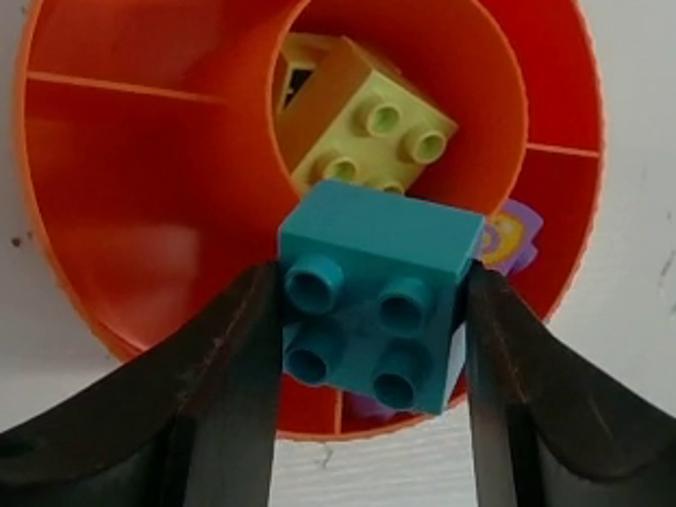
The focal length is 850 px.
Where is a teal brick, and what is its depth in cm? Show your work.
Position in the image: (372, 262)
Endpoints: (352, 391), (392, 195)
Size in pixels = sqrt((392 - 352)**2 + (391 - 195)**2) = 200 px
Real size ~ 3.4 cm
Distance = focal length * real size / size in pixels = 850 * 3.4 / 200 = 14.4 cm
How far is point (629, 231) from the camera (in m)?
0.36
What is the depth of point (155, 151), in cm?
19.8
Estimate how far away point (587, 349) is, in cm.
34.4
